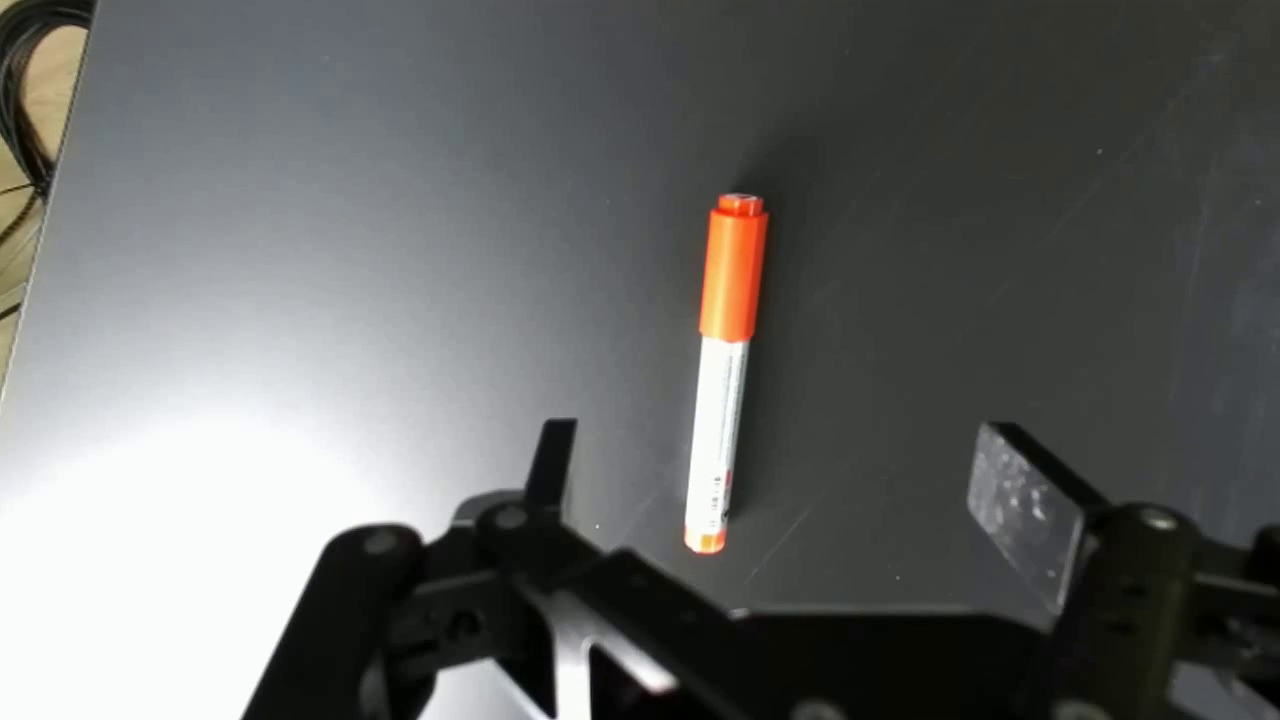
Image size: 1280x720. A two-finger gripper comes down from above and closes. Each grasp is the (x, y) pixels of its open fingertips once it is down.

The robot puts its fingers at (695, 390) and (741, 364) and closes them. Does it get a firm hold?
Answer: No

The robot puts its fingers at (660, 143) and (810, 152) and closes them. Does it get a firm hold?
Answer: No

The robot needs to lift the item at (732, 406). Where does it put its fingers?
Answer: [[668, 378], [769, 383]]

